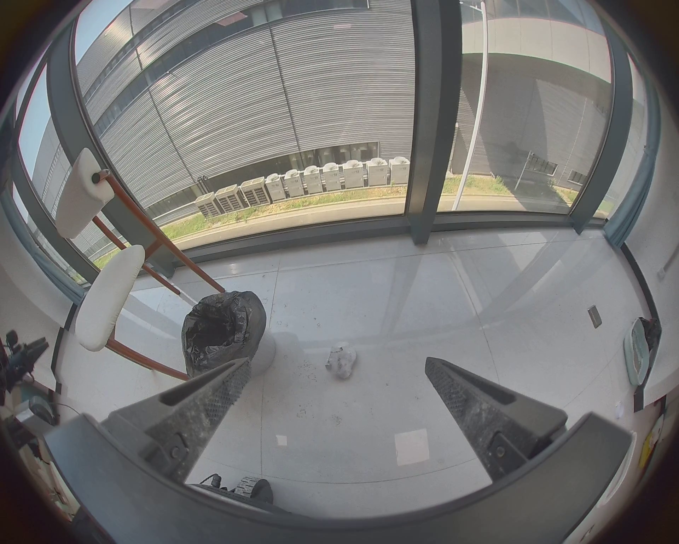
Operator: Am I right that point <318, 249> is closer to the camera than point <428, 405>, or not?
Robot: Nope.
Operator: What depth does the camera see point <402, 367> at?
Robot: It's roughly 529 millimeters from the lens.
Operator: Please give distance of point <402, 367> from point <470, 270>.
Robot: roughly 512 millimeters
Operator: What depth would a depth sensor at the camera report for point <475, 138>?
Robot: The depth is 550 millimeters.
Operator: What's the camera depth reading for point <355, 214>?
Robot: Maybe 875 millimeters.
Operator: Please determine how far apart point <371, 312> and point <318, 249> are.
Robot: About 401 millimeters, straight-line.
